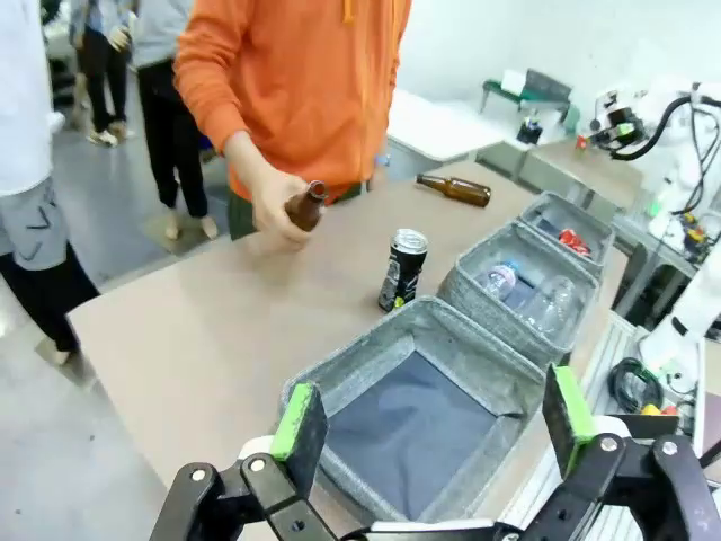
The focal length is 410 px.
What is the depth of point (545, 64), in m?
2.409
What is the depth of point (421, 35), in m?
2.528
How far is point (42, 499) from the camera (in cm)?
87.8
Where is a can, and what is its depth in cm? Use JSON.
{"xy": [409, 245], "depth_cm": 57.4}
